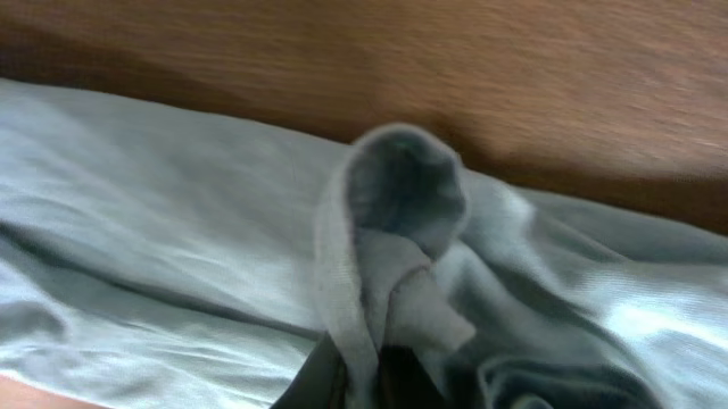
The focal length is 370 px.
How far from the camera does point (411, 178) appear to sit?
107 mm

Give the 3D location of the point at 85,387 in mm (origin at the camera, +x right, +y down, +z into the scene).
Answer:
(-138, 93, 183)

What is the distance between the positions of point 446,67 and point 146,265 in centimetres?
12.4

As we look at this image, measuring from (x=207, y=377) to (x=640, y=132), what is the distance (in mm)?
177

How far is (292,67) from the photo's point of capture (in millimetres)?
121

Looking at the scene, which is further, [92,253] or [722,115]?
[92,253]

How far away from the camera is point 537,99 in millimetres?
106

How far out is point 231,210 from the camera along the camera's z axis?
0.120m

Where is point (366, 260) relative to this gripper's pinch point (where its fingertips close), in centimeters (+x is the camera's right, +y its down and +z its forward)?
(0.2, -1.9, 0.6)

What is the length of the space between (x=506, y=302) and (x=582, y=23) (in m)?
0.080

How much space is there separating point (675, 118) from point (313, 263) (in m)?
0.111

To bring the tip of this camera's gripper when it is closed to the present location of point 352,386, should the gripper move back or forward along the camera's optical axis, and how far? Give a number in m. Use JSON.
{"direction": "back", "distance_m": 0.018}

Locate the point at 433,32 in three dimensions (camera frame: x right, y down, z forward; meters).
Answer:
(0.021, -0.050, 0.108)

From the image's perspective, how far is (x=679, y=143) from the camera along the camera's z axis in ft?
0.332

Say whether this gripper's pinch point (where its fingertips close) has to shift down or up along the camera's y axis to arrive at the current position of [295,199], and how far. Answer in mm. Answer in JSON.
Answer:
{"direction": "up", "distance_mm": 36}

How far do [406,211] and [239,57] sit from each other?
0.077 m

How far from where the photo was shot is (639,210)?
108 mm

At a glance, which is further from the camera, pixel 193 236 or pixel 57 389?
pixel 57 389

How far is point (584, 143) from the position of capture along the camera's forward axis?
0.350ft

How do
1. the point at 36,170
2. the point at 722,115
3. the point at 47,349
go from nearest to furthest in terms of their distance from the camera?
the point at 722,115 < the point at 36,170 < the point at 47,349

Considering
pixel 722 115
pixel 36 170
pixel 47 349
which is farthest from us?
pixel 47 349

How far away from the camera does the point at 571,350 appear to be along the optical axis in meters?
0.106

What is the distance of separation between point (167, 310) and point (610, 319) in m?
0.143

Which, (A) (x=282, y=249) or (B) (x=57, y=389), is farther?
(B) (x=57, y=389)

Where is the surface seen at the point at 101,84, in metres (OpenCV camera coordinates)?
(-0.100, -0.046, 0.141)

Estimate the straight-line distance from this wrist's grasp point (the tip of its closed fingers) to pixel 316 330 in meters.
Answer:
0.035

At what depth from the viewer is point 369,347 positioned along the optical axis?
0.079 metres
